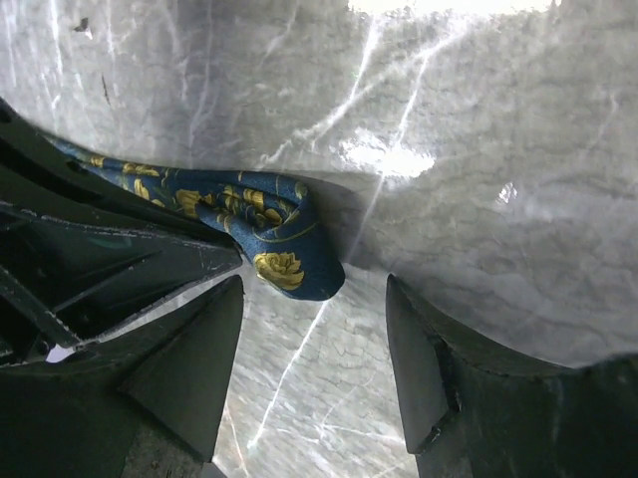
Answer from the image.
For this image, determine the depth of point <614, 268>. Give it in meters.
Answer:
About 0.099 meters.
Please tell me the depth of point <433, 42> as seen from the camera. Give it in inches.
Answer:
It's 4.2 inches away.
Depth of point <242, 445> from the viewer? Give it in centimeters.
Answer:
It's 33.6 centimeters away.
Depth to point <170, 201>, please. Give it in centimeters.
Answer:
21.2 centimeters or so.
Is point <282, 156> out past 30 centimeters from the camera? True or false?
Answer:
False
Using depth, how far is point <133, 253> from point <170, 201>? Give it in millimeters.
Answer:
52 millimeters or so.
